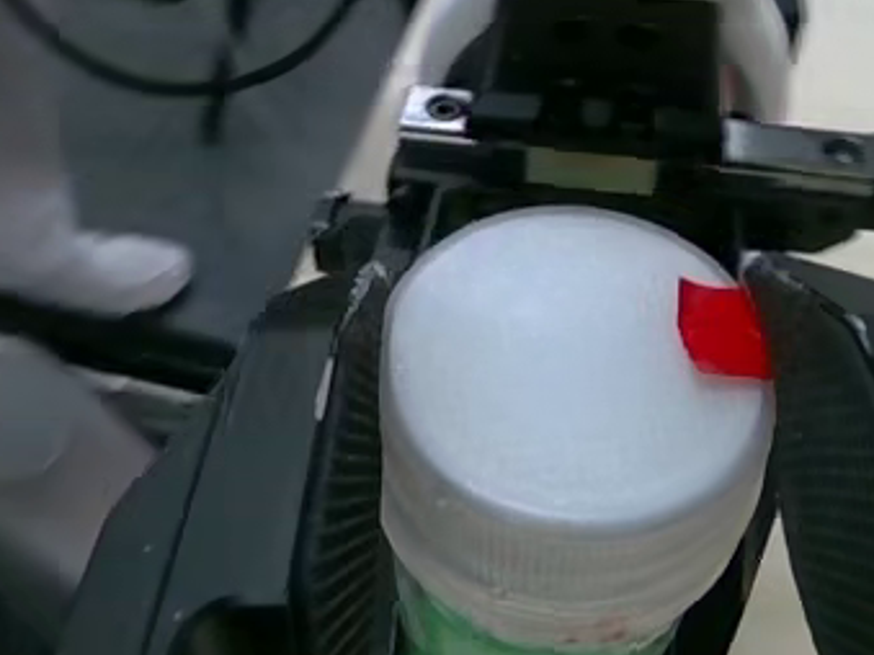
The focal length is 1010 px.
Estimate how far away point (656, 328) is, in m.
0.100
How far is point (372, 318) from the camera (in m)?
0.099
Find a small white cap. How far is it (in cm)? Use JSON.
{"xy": [571, 475], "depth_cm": 8.9}
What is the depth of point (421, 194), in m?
0.149
